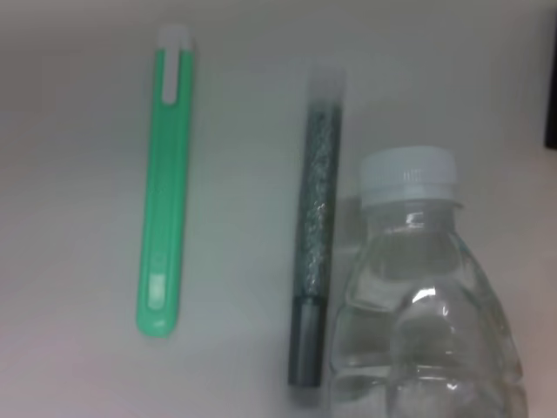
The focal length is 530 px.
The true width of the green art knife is 0.7 in.
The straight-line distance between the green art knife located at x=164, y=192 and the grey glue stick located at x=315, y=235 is 2.5 in.
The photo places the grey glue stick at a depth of 8.4 in.
